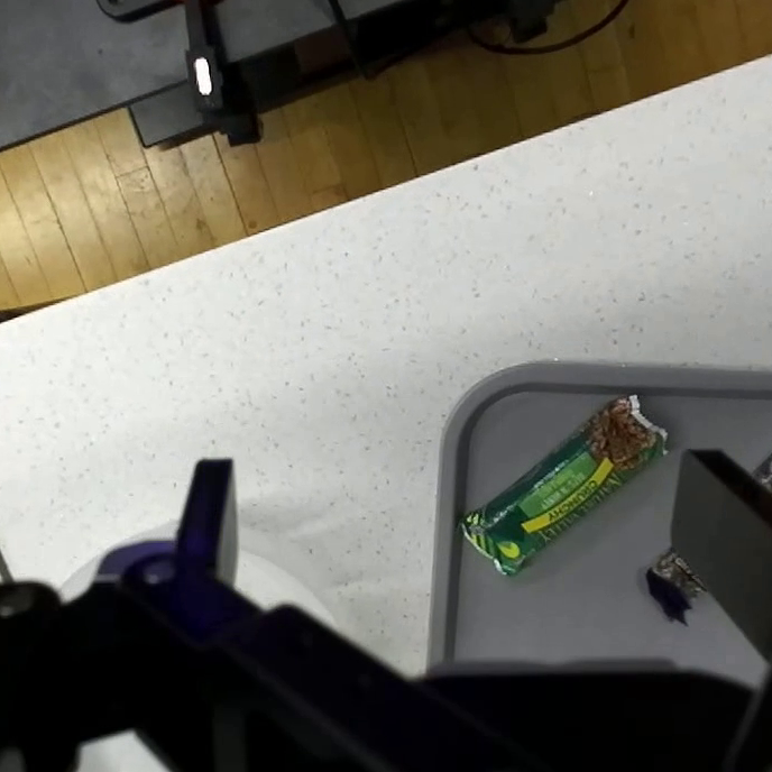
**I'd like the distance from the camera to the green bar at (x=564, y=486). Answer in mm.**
about 501 mm

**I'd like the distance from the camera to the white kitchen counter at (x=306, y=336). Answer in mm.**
about 517 mm

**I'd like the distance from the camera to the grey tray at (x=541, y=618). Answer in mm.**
about 552 mm

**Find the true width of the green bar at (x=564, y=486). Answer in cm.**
about 4.1 cm

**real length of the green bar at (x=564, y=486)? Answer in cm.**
about 13.1 cm

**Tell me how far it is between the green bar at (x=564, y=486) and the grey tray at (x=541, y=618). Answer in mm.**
about 108 mm

